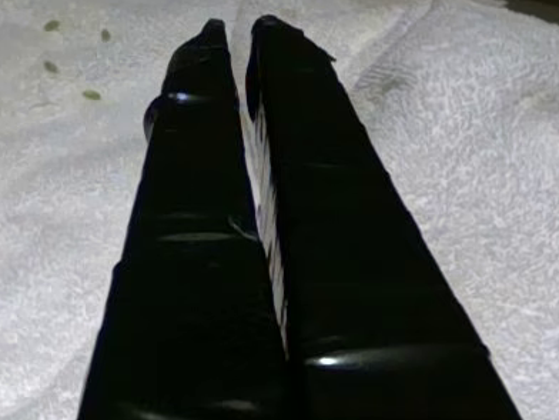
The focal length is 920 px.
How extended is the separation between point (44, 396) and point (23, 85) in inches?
5.49

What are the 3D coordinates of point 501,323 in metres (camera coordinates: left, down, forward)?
(-0.064, 0.032, 0.283)

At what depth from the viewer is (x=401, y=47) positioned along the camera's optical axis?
1.038 feet

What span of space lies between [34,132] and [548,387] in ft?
0.705

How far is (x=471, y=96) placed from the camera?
0.980ft

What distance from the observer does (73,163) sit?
36.6cm

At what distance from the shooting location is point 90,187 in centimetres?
35.9

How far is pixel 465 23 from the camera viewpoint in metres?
0.319

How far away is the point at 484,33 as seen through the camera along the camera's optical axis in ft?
1.031

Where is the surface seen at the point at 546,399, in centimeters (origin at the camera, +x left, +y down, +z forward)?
(-7.6, 5.3, 28.4)

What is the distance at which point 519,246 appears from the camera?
288mm

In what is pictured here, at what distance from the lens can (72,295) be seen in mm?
335

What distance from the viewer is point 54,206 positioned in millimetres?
355

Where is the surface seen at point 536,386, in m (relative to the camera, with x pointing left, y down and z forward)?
(-0.074, 0.050, 0.284)
